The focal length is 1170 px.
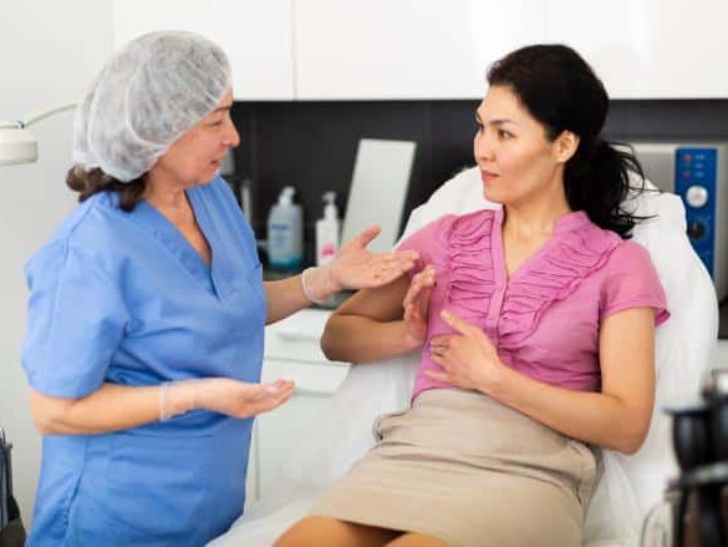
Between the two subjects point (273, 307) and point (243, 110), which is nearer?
point (273, 307)

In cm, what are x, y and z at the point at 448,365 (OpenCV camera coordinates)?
(13, 14, 173)

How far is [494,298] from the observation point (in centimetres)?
182

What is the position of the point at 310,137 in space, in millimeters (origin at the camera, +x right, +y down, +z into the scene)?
(-148, -375, 3230)

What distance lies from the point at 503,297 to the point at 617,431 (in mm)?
276

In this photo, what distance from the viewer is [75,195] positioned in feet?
9.52

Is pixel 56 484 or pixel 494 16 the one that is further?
pixel 494 16

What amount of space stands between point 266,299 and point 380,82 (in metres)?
0.93

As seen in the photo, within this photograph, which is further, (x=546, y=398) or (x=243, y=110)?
(x=243, y=110)

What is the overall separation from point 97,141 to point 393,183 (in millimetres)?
1354

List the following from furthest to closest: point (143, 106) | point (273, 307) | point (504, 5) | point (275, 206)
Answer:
point (275, 206) → point (504, 5) → point (273, 307) → point (143, 106)

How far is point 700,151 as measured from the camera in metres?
2.46

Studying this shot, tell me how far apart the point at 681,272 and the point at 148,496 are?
899 millimetres

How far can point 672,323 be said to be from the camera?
6.06 ft

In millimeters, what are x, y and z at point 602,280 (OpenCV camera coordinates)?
(360, 11, 1762)

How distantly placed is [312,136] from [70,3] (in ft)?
2.45

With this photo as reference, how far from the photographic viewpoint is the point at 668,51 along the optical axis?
7.94 ft

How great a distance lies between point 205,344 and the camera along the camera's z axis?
1.69 m

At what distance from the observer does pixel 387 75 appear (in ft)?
8.92

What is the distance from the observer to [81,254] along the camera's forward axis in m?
1.59

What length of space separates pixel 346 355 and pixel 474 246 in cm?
29

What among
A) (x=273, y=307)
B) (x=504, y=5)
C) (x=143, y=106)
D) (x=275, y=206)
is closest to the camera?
(x=143, y=106)

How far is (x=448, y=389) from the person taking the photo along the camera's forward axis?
1804 mm
